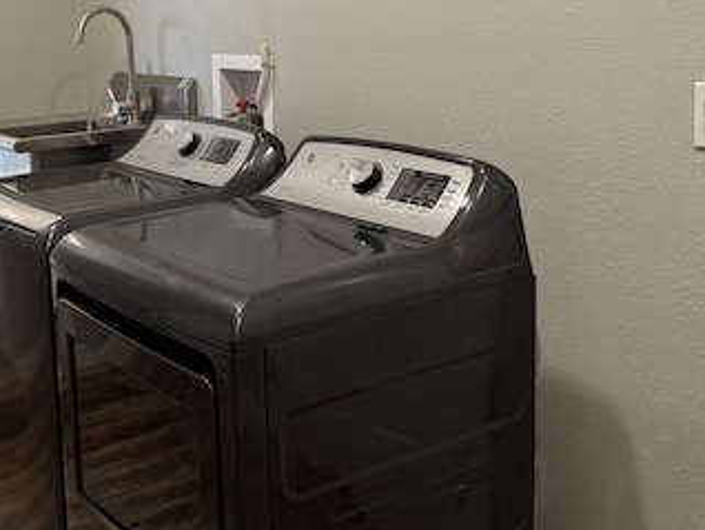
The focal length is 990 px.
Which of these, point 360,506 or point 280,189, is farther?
point 280,189

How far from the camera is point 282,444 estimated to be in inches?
56.5

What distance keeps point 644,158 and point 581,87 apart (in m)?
0.17

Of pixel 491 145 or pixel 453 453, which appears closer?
pixel 453 453

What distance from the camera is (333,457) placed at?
1509 mm

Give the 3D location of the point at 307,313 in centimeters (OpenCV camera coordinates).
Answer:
(-7, 7, 142)

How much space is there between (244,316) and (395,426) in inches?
13.7

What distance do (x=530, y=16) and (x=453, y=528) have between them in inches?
36.5

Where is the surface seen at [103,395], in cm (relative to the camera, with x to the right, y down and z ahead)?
(-44, 23, 173)

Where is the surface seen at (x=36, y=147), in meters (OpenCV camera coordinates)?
(-0.83, -0.30, 2.49)

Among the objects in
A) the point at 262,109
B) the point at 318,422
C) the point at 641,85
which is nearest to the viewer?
the point at 318,422

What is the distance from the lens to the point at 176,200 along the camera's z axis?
201cm

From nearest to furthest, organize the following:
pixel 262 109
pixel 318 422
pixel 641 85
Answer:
pixel 318 422, pixel 641 85, pixel 262 109

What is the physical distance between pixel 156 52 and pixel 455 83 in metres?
1.31

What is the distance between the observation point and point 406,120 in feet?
7.13

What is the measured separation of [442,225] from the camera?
1.67m

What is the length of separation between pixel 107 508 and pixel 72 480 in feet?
0.48

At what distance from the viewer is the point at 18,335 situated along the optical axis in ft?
6.63

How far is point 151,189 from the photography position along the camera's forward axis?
2169 millimetres

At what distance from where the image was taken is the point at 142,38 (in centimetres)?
307

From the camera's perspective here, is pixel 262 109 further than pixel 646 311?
Yes

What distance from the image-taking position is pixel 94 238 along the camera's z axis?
1.72 metres

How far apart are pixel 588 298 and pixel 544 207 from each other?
0.19m
